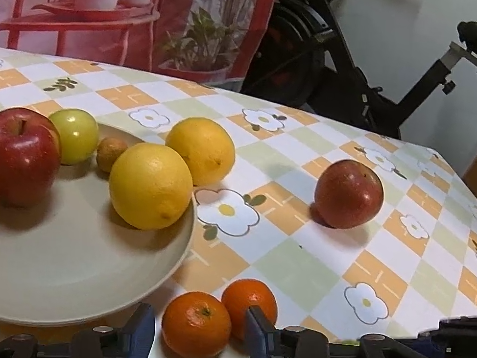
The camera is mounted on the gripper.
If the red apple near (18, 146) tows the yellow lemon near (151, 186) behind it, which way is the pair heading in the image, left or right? left
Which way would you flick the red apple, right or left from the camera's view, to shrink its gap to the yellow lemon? right
